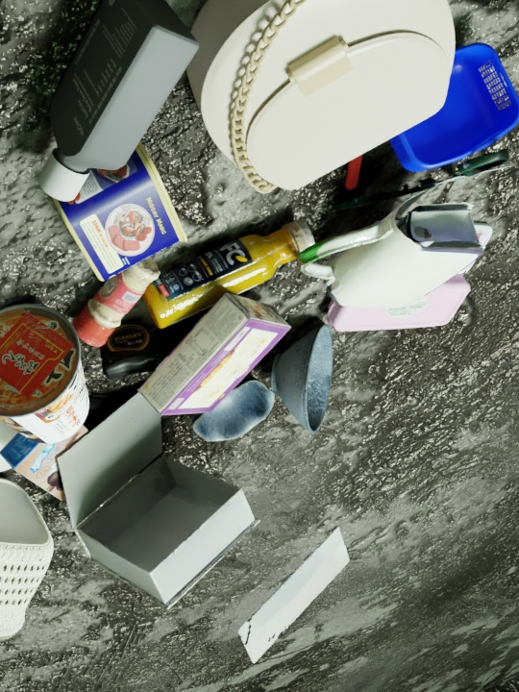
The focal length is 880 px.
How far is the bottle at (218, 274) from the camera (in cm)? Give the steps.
Edge pixels: (148, 307), (311, 232)
Physical size ≈ 19.0 cm
Size in pixels = sqrt((311 - 148)^2 + (307 - 232)^2) = 179 px
Distance from the camera = focal length * physical size / size in pixels = 880 * 19.0 / 179 = 93.4 cm
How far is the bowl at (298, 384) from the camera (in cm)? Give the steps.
Edge pixels: (319, 323), (310, 431)
Physical size ≈ 13.6 cm
Size in pixels = sqrt((319 - 310)^2 + (431 - 323)^2) = 108 px
Distance from the camera = focal length * physical size / size in pixels = 880 * 13.6 / 108 = 110.8 cm
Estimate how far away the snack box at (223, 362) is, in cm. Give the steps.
Edge pixels: (264, 304), (163, 415)
Physical size ≈ 16.6 cm
Size in pixels = sqrt((264 - 163)^2 + (415 - 304)^2) = 150 px
Distance from the camera = focal length * physical size / size in pixels = 880 * 16.6 / 150 = 97.4 cm
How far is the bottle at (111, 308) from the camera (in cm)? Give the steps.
Edge pixels: (150, 258), (83, 341)
Physical size ≈ 11.1 cm
Size in pixels = sqrt((150 - 83)^2 + (341 - 258)^2) = 107 px
Distance from the camera = focal length * physical size / size in pixels = 880 * 11.1 / 107 = 91.3 cm
